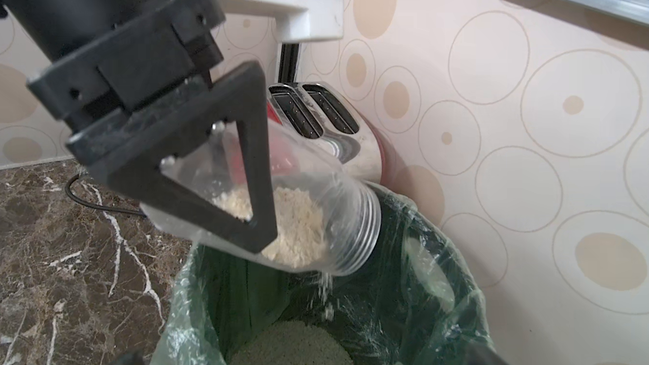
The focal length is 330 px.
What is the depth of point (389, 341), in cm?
33.2
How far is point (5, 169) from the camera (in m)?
0.564
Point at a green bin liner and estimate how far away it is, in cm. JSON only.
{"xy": [407, 322], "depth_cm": 29.4}
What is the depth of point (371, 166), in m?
0.463
